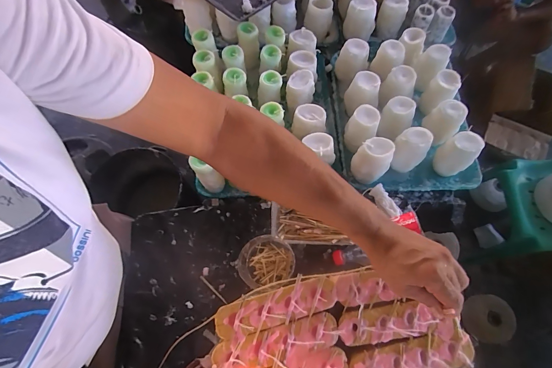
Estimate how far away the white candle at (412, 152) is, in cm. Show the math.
Opposite edges: (410, 127), (410, 171)
Actual size: about 10.4 cm
Size in the image = 171 - 127 = 44 px
Focal length: about 290 px
Depth = focal length * actual size / size in the image = 290 * 10.4 / 44 = 68.5 cm
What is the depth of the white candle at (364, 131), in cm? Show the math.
Opposite edges: (375, 107), (347, 149)
Actual size: about 12.1 cm
Size in the image = sqrt((375 - 347)^2 + (149 - 107)^2) = 50 px
Depth = focal length * actual size / size in the image = 290 * 12.1 / 50 = 70.2 cm
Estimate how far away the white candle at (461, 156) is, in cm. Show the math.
Opposite edges: (435, 171), (479, 136)
Actual size: about 13.8 cm
Size in the image = sqrt((479 - 435)^2 + (171 - 136)^2) = 56 px
Depth = focal length * actual size / size in the image = 290 * 13.8 / 56 = 71.5 cm
